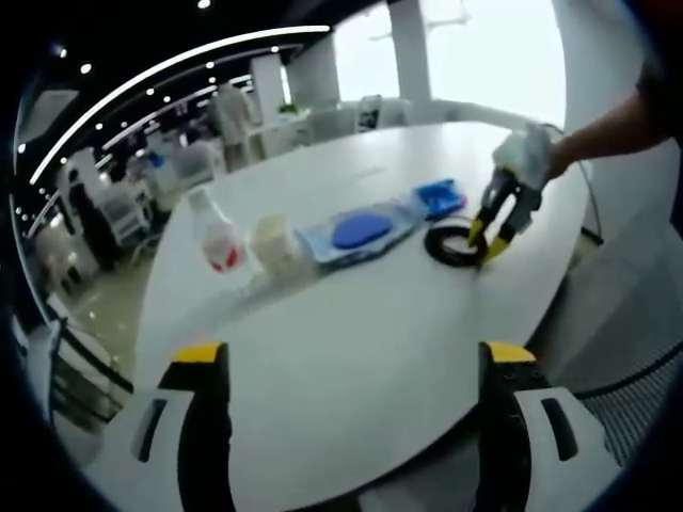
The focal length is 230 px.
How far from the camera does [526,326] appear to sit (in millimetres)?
211

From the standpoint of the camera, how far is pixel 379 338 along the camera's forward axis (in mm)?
244

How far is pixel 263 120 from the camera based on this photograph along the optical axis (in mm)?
4230

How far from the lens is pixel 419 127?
130.5cm

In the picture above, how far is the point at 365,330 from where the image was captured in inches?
10.04

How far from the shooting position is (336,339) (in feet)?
0.819

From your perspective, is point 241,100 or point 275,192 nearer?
point 275,192

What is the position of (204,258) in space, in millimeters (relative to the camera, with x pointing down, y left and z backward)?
(16, 312, -413)

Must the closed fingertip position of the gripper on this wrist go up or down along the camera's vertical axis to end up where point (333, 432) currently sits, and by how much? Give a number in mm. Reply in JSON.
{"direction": "down", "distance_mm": 122}

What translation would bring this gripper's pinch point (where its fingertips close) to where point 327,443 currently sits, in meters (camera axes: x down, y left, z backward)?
(0.130, 0.019, -0.031)

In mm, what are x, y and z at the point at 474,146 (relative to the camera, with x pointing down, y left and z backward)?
(-491, -582, -868)

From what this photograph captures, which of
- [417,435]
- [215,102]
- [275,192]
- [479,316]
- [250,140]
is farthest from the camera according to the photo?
[250,140]

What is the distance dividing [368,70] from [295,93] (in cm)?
282.2

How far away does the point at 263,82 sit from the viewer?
379.9 centimetres

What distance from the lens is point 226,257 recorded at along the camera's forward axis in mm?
265

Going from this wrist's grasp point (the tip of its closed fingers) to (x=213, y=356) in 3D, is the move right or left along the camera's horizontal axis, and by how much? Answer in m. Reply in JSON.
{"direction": "left", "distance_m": 0.056}

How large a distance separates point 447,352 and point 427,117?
3.090 meters

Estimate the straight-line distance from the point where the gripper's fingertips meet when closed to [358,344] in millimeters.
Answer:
130

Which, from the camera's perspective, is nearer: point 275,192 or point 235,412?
point 235,412

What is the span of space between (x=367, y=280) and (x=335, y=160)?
62.2cm

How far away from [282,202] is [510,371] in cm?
58.4

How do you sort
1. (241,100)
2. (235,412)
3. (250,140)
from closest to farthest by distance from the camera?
(235,412)
(241,100)
(250,140)

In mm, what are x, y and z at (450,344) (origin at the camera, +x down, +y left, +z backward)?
(104, -113, -222)

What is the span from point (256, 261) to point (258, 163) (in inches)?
30.88

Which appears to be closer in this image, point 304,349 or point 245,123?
point 304,349

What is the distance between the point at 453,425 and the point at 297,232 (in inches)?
14.96

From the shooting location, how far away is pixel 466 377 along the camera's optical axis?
0.616 ft
